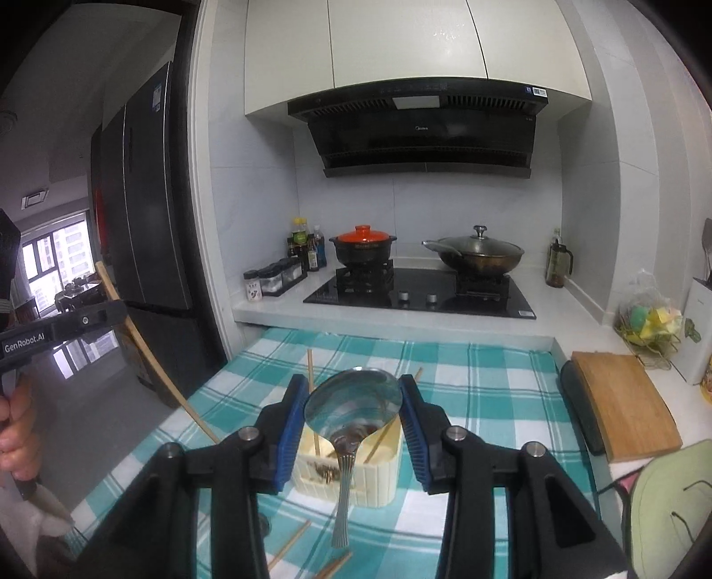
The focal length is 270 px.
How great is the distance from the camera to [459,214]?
1.049 m

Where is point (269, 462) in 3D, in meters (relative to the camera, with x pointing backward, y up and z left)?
(-0.071, -0.047, 0.025)

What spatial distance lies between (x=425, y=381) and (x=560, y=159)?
1095mm

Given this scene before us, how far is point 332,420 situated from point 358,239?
0.854 m

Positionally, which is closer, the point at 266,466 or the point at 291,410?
the point at 266,466

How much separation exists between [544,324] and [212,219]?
1.043m

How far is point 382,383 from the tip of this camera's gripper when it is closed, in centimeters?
2.3

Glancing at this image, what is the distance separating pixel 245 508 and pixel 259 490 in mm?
16

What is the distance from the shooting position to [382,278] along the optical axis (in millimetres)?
961

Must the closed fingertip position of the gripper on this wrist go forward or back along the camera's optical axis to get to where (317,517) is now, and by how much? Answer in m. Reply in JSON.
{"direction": "forward", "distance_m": 0.174}

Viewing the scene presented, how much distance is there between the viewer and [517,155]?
2.554 feet

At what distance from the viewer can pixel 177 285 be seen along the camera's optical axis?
2.921 feet

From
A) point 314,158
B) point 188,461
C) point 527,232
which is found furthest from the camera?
point 314,158

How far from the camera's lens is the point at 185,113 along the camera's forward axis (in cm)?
57.9

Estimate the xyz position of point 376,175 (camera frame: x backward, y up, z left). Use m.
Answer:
(-1.098, 0.582, -0.112)

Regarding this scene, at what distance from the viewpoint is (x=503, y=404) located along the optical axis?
1.524 feet

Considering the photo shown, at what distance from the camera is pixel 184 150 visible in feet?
2.073

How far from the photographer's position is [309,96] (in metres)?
0.707

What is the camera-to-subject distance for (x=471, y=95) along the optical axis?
0.576 m

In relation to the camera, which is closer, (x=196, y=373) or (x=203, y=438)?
(x=203, y=438)

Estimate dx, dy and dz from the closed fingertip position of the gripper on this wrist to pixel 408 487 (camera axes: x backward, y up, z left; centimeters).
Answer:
(-21.3, -23.2, -8.5)

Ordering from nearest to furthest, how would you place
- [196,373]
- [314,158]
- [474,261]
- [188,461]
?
[188,461]
[474,261]
[196,373]
[314,158]

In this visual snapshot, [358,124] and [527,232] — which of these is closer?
[358,124]

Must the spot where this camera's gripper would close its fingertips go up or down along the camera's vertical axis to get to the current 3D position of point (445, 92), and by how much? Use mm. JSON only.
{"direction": "up", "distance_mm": 684}

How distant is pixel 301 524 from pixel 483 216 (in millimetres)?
1183

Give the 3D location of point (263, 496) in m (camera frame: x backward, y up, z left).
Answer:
(-0.333, -0.289, 0.135)

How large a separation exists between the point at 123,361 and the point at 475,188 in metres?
3.109
